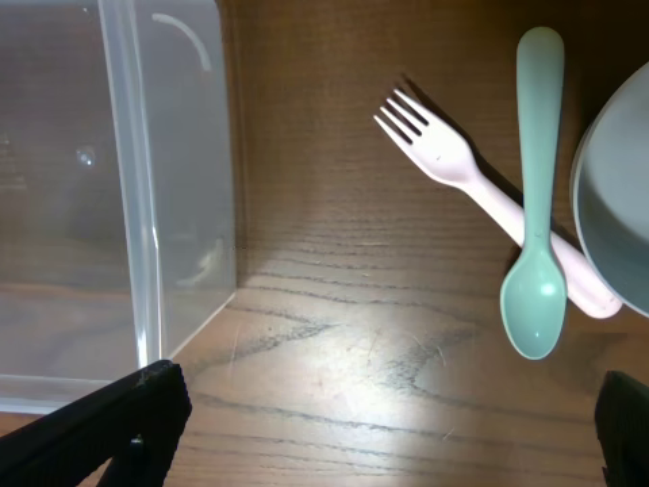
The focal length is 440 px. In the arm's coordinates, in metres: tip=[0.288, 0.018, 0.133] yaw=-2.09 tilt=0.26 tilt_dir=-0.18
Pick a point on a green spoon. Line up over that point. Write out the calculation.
Green spoon: at (534, 283)
Where the gripper would land: (410, 256)
Gap right in the image ≈ 0.066 m
Gap up in the image ≈ -0.011 m
Image right, in the arm's axes = (cos(yaw), sin(yaw)) = (cos(-2.09), sin(-2.09)) = (-0.496, -0.868)
Image up, in the arm's axes = (-sin(yaw), cos(yaw)) = (0.868, -0.496)
Move = gap right × image right + gap up × image up = 0.066 × (-0.496, -0.868) + (-0.011) × (0.868, -0.496) = (-0.042, -0.052) m
Goal = tip + move = (0.288, 0.018) + (-0.042, -0.052) = (0.246, -0.034) m
Distance to move = √((-0.042)² + (-0.052)²) = 0.067 m
Already lined up (within 0.02 m)? 0.067 ≥ 0.02, so no
